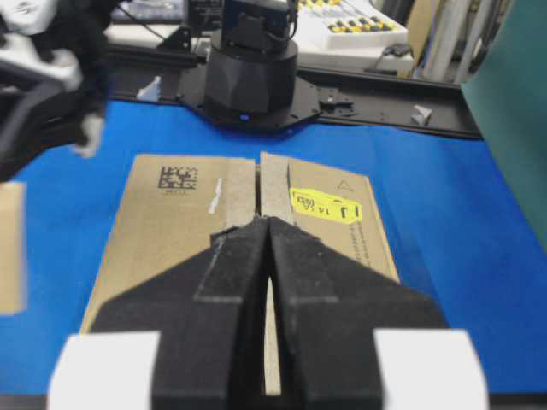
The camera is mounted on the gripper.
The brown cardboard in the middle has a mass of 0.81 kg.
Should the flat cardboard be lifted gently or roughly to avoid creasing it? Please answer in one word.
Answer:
Gently
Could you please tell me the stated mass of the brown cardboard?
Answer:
0.81 kg
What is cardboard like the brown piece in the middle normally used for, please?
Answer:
It is normally used for packaging and shipping goods.
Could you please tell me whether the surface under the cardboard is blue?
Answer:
Yes, it is blue.
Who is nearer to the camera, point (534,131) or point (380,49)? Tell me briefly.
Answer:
Point (534,131) is nearer.
